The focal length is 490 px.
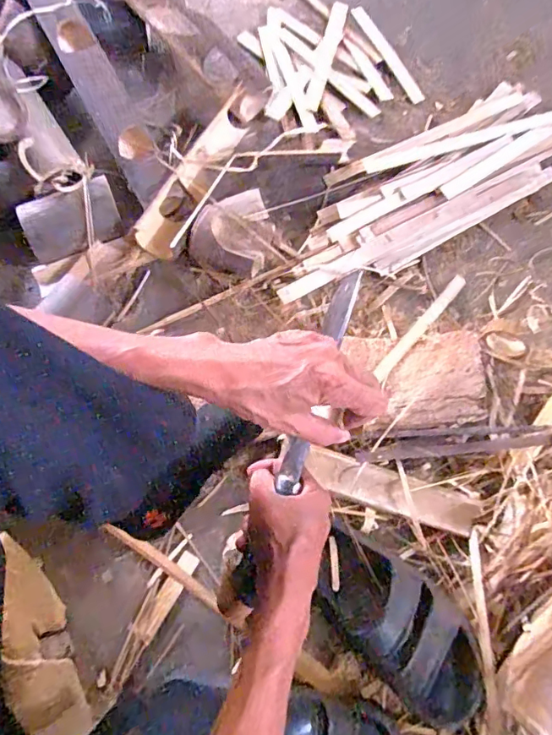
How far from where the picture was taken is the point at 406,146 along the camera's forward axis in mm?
753

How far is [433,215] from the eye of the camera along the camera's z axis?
2.318 ft

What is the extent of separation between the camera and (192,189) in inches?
28.22

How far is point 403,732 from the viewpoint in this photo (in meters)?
0.534

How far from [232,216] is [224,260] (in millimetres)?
63

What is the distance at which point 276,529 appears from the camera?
1.298 ft

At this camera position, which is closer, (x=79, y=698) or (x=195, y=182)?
(x=79, y=698)

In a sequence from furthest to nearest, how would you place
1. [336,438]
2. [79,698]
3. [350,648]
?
1. [350,648]
2. [79,698]
3. [336,438]

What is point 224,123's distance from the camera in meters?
0.739

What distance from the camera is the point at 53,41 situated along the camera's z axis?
716mm

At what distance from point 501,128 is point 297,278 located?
399 mm

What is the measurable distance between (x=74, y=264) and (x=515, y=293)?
621mm

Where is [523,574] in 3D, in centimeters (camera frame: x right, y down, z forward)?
(26.8, 22.4, 54.6)

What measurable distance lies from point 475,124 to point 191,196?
1.496ft

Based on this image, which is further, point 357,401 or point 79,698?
point 79,698

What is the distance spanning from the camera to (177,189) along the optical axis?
70.3 cm

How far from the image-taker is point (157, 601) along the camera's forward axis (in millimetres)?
581

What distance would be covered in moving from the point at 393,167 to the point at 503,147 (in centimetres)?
16.5

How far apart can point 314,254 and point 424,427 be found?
0.279m

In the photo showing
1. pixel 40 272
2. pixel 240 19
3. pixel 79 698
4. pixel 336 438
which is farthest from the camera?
pixel 240 19

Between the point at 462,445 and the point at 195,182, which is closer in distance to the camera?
the point at 462,445

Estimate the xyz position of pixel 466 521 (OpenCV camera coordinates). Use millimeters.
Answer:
(222, 179, 587)

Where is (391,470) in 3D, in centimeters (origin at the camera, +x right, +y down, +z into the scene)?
(13.7, 12.2, 59.2)
